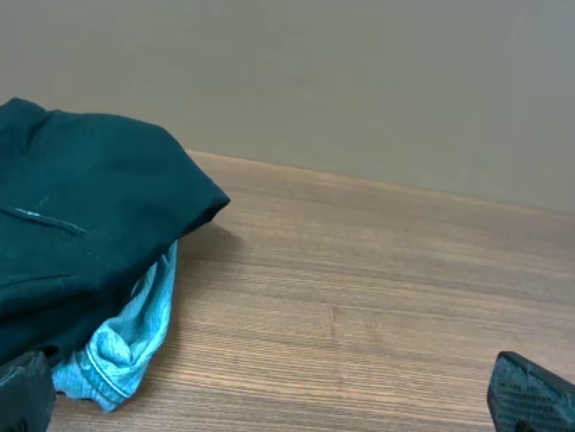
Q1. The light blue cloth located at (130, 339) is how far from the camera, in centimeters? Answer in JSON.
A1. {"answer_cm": 28.1}

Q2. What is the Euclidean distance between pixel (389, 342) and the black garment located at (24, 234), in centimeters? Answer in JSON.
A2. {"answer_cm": 28.3}

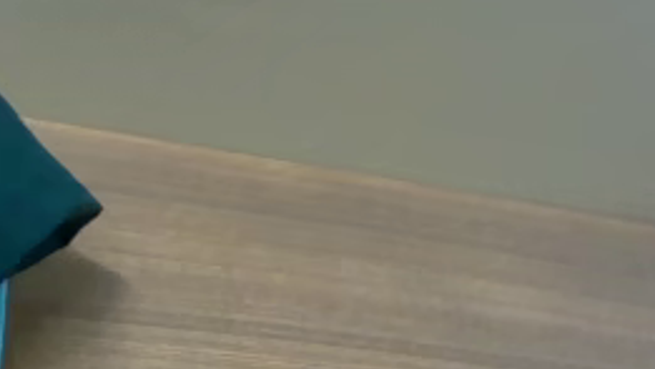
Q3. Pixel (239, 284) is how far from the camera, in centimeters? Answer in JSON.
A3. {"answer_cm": 46.5}

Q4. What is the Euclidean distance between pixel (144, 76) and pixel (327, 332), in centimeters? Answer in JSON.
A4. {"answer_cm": 25.8}

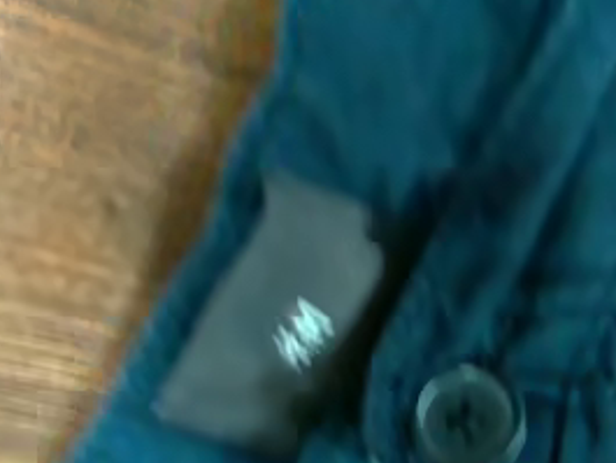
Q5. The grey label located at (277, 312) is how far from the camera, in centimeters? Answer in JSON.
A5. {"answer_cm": 11.8}

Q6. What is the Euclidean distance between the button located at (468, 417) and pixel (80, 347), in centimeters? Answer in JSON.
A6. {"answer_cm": 6.8}

